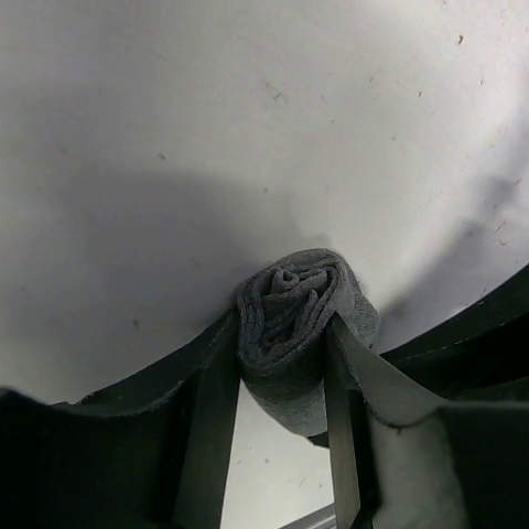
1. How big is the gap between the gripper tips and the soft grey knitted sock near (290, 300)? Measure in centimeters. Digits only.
1.0
